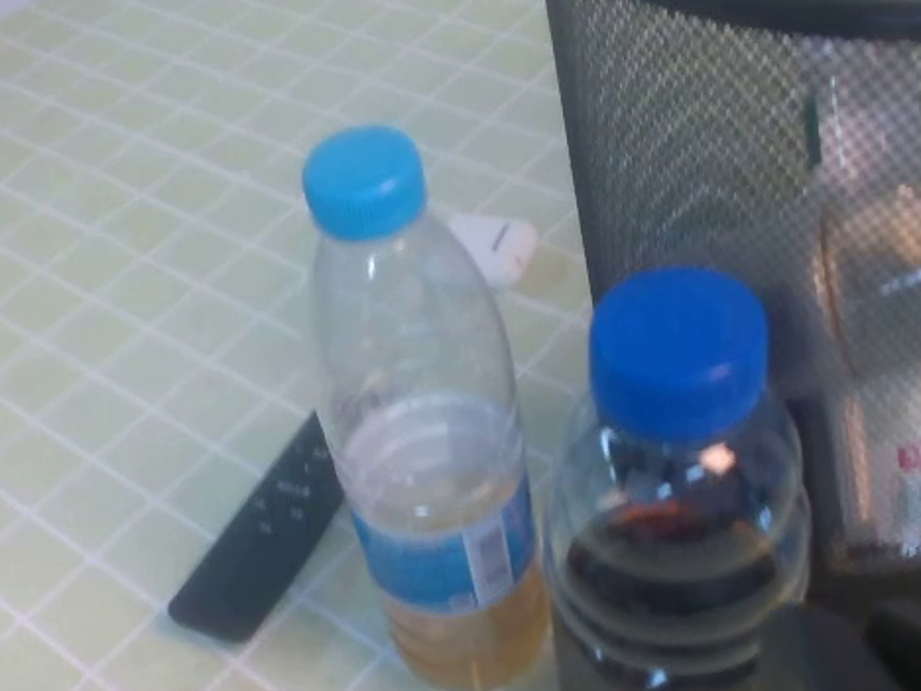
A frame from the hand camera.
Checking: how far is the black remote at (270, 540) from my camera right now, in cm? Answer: Looks like 53.0 cm.
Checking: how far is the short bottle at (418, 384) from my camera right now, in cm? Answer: Looks like 34.6 cm.
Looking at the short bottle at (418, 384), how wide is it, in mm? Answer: That'd be about 60 mm.
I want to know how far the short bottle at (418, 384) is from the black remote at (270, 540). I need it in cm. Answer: Approximately 20.2 cm.
